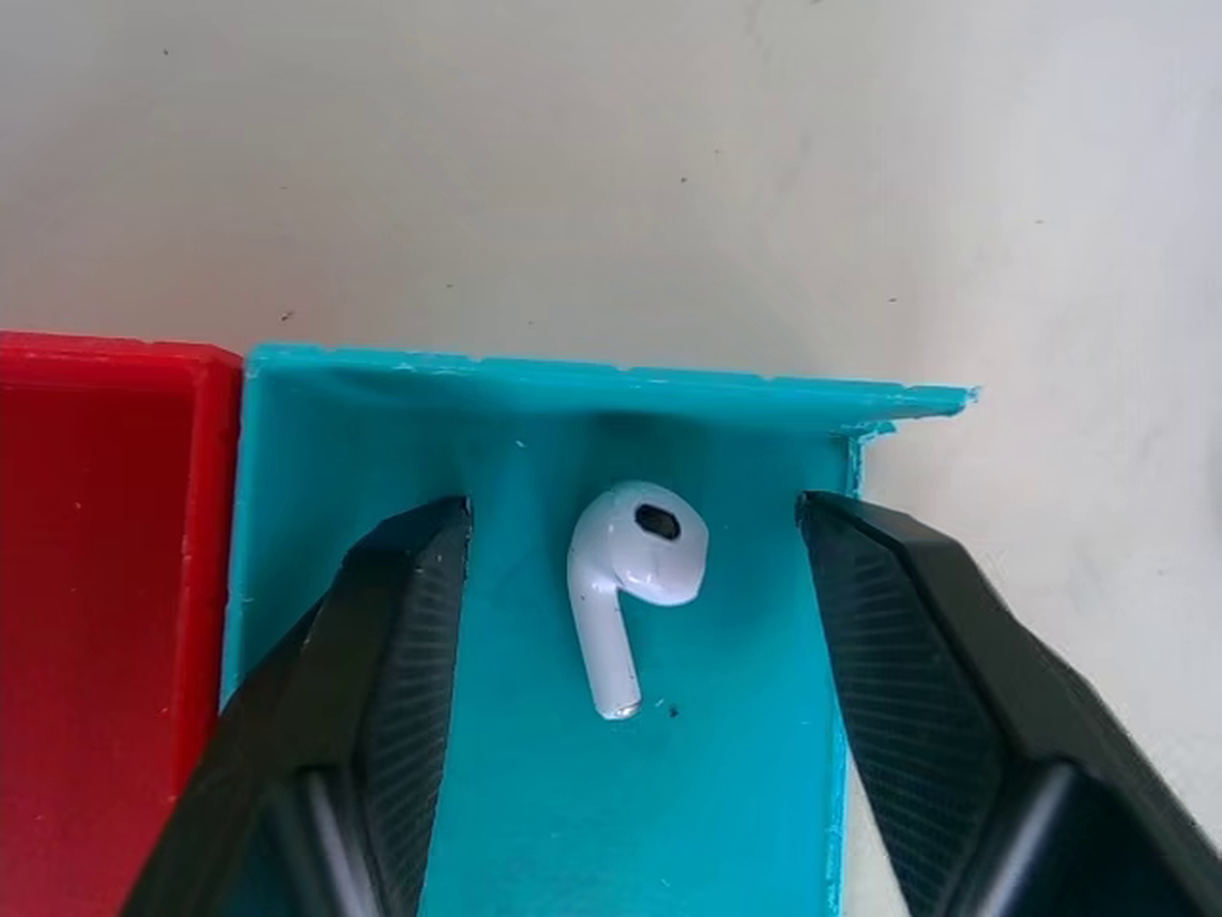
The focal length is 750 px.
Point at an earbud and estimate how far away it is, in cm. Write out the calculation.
Pixel: (632, 585)
Opposite edges: (585, 661), (671, 491)
Span in pixels = sqrt((671 - 585)**2 + (661 - 491)**2) = 191 px
Real span ~ 2.5 cm
Distance = focal length * real span / span in pixels = 750 * 2.5 / 191 = 9.8 cm
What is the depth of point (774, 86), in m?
0.115
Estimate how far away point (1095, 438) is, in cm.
11.8
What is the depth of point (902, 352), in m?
0.116
